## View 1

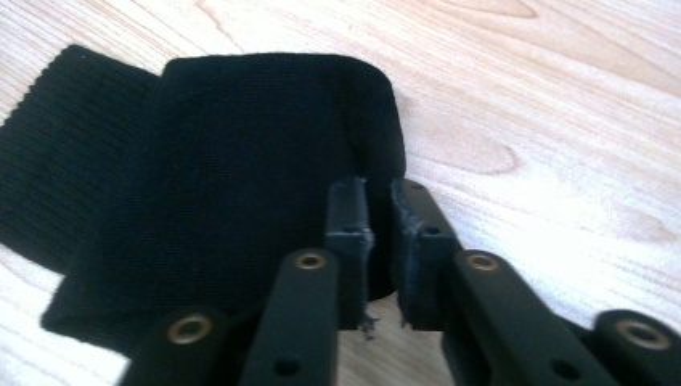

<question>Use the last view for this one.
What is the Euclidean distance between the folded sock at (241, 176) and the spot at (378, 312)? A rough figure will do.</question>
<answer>56 millimeters</answer>
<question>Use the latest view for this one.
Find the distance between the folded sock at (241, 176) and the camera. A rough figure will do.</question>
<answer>97 millimeters</answer>
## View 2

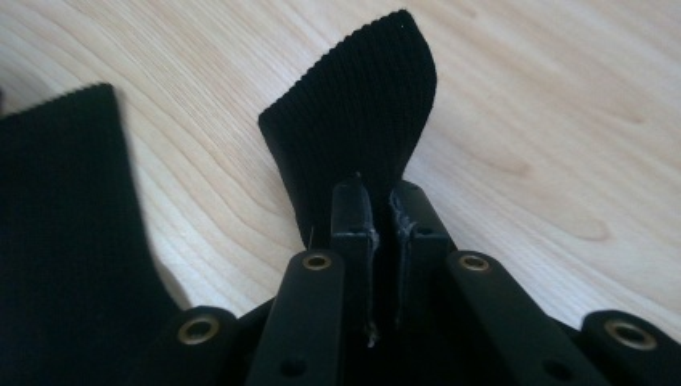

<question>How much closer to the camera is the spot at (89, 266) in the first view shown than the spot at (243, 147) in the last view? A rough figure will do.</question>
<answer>74 millimeters</answer>
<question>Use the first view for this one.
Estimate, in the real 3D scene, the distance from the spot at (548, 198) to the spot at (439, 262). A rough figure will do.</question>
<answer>65 millimeters</answer>
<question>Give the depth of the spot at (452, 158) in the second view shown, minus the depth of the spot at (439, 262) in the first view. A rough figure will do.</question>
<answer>89 millimeters</answer>
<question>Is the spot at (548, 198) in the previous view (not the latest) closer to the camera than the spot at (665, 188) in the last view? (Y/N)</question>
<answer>Y</answer>
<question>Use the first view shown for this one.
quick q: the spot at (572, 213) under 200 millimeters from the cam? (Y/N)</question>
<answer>Y</answer>
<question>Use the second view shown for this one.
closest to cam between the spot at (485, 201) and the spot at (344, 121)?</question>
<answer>the spot at (344, 121)</answer>
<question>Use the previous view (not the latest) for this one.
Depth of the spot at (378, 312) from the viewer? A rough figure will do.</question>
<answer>102 millimeters</answer>
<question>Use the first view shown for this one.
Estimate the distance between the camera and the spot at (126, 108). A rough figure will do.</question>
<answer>125 millimeters</answer>
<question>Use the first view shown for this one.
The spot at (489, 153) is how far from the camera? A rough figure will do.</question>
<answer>120 millimeters</answer>
